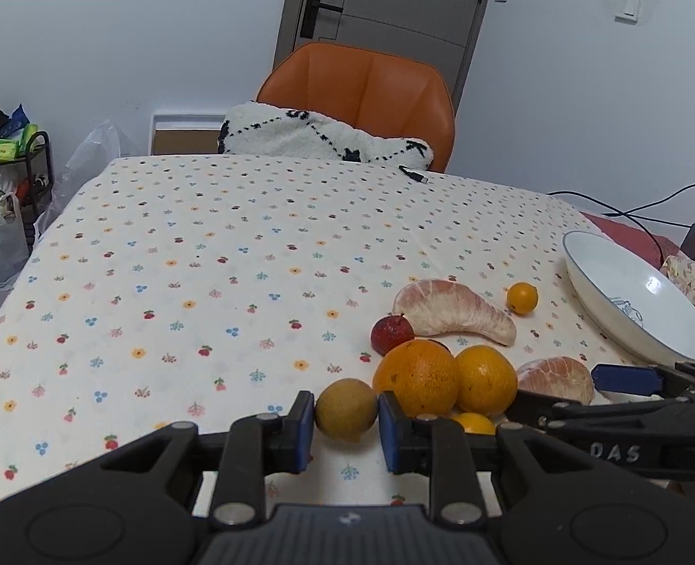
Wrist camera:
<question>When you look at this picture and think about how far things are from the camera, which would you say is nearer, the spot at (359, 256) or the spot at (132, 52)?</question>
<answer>The spot at (359, 256)</answer>
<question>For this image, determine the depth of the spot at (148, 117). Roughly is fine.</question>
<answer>1.4 m</answer>
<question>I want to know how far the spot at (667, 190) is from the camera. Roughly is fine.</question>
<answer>0.8 m</answer>
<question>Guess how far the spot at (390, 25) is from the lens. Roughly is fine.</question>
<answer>1.4 m</answer>
